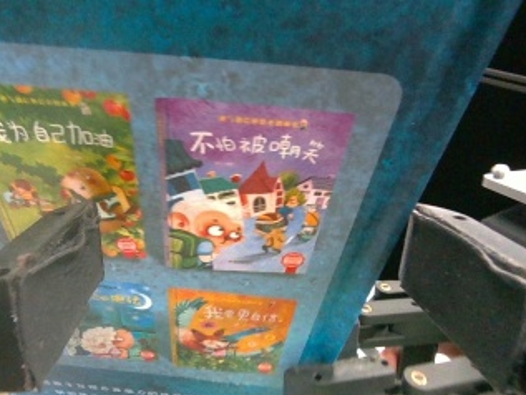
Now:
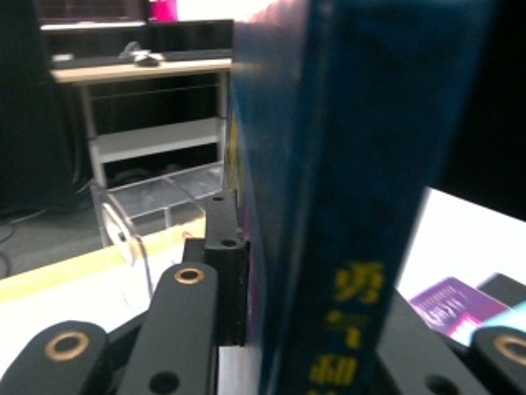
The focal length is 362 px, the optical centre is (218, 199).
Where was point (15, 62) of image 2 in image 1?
out of view
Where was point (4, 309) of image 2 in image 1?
out of view
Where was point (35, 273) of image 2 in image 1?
out of view
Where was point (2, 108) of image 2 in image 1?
out of view
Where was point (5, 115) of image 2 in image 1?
out of view
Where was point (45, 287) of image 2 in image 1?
out of view
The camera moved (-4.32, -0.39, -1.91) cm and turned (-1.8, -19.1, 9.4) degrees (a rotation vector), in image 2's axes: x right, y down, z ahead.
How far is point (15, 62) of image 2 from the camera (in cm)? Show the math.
Match in image 1: out of view, so can't triangulate
Estimated depth ≈ 142.5 cm
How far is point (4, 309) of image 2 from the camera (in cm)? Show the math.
Match in image 1: out of view, so can't triangulate
Estimated depth ≈ 40.3 cm
